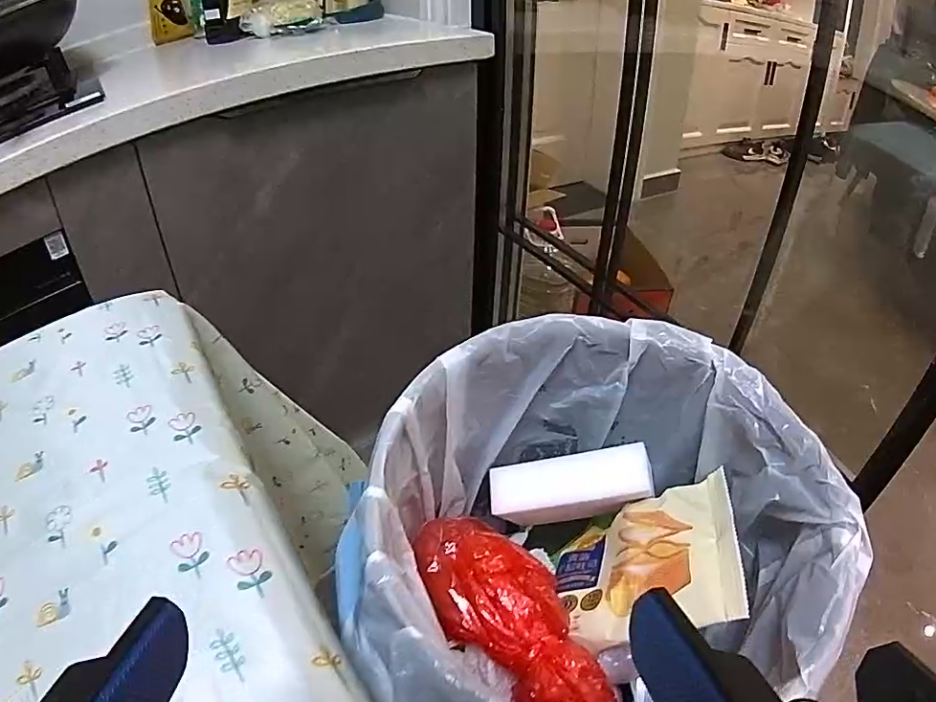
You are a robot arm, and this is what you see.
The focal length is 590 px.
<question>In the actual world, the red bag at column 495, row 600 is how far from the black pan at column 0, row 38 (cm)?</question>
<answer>Looks like 89.9cm.</answer>
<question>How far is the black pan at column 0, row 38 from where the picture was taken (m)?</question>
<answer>0.530m from the camera.</answer>
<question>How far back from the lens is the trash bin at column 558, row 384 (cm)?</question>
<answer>Looks like 35.7cm.</answer>
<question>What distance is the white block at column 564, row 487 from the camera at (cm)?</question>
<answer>Close to 35.0cm.</answer>
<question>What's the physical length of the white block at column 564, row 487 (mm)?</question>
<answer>I make the white block at column 564, row 487 about 100mm.</answer>
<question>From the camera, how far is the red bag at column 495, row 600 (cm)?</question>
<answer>Close to 30.6cm.</answer>
